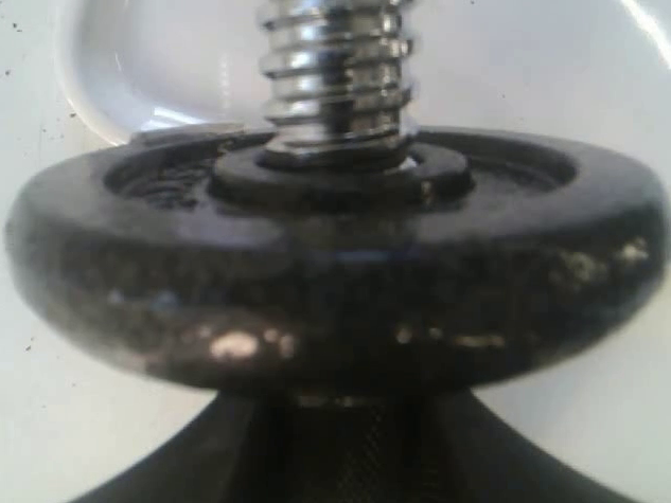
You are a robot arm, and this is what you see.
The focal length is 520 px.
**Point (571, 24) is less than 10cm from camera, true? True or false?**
false

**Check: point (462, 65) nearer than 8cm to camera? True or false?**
false

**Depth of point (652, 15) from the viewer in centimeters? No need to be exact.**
17

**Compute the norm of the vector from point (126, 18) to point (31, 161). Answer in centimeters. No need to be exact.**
5

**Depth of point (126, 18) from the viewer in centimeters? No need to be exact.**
16

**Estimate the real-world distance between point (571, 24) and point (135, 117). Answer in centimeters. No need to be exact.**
14

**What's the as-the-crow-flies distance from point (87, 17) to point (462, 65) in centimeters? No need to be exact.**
12

